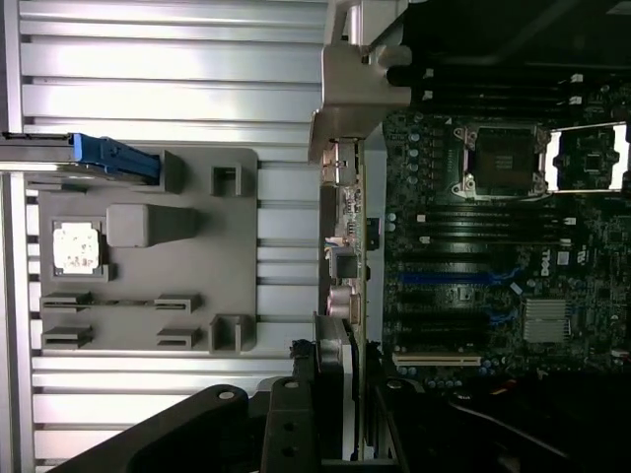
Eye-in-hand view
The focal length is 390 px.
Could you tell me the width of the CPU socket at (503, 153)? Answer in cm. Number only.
8.2

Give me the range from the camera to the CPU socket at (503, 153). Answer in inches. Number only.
15.0

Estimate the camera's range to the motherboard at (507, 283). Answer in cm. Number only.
39.1

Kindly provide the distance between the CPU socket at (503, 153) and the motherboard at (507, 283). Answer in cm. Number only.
13.0

